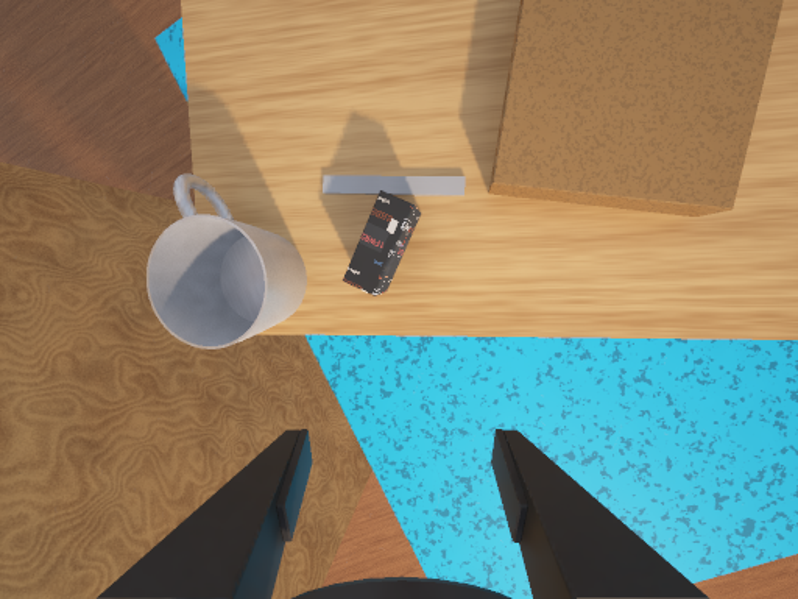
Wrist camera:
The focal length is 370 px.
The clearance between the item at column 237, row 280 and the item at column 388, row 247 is 1.7 in.
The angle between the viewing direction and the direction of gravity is 11 deg.
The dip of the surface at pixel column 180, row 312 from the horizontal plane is 87 deg.
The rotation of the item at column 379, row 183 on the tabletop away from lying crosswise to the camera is 3 deg.
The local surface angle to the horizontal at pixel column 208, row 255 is 85 deg.
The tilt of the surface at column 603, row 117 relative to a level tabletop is 0 deg.
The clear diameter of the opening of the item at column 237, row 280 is 3.4 in.
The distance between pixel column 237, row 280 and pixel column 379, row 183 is 5.9 in.
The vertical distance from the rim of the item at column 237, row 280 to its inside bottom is 2.8 in.
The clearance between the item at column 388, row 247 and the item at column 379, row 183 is 0.2 in.
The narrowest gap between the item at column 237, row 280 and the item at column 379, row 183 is 2.0 in.
